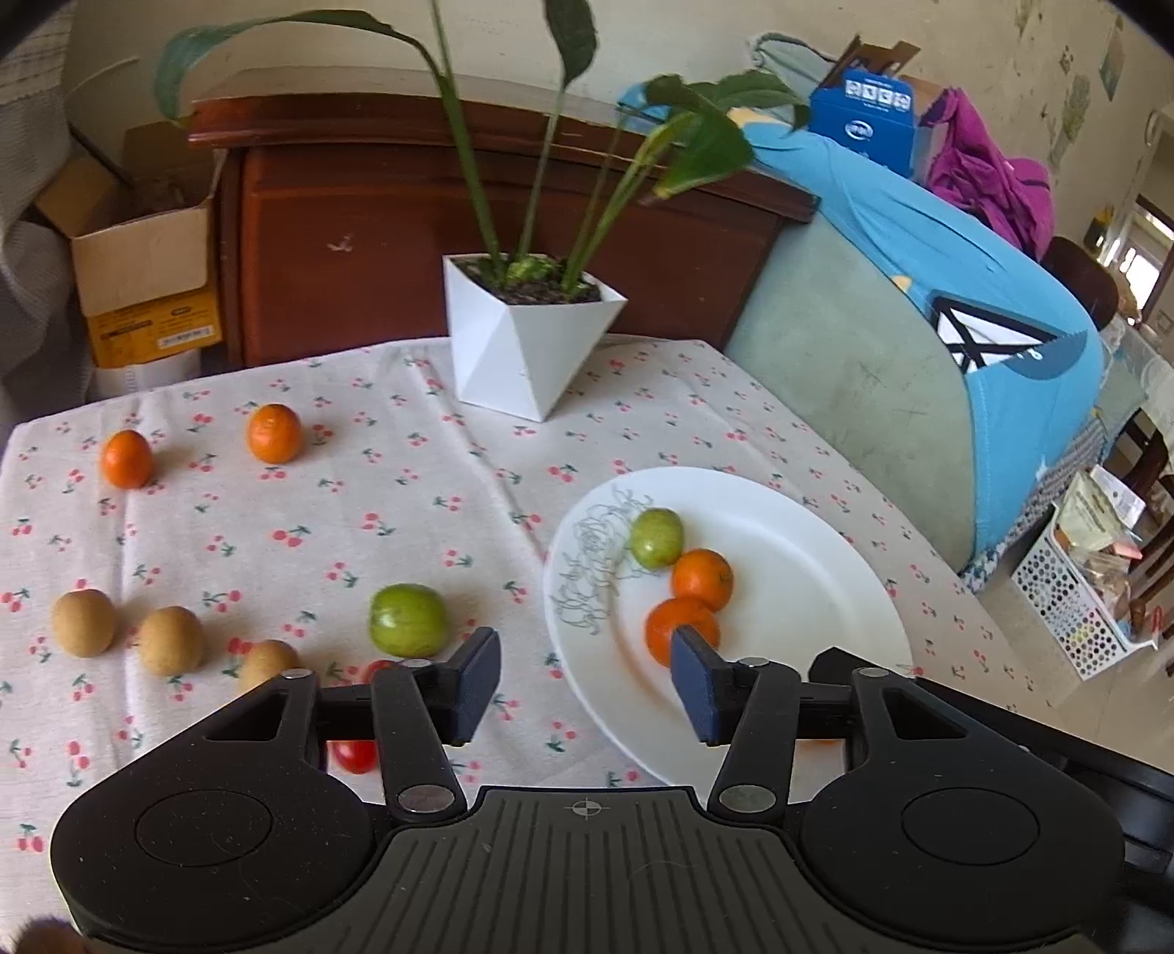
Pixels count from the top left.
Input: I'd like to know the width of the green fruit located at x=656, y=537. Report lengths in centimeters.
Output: 2.8 cm or so.
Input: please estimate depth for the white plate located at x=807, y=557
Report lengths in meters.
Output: It's about 0.309 m away.
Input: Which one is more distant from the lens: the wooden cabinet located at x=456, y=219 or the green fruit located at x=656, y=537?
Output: The wooden cabinet is further.
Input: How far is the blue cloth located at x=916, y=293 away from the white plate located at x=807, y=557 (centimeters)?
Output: 25.6 cm
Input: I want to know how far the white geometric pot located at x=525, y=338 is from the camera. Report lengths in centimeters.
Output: Approximately 29.3 cm.
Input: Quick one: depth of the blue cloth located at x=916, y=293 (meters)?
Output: Approximately 0.369 m.
